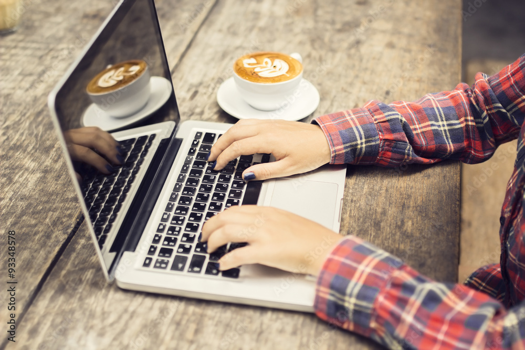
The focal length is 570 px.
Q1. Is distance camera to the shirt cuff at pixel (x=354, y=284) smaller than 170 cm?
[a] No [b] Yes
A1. [b]

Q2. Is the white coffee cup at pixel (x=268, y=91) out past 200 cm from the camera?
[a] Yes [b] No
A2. [b]

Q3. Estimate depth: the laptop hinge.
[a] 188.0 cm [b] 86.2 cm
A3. [b]

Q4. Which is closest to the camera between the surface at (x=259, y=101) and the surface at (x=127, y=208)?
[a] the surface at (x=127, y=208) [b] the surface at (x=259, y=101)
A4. [a]

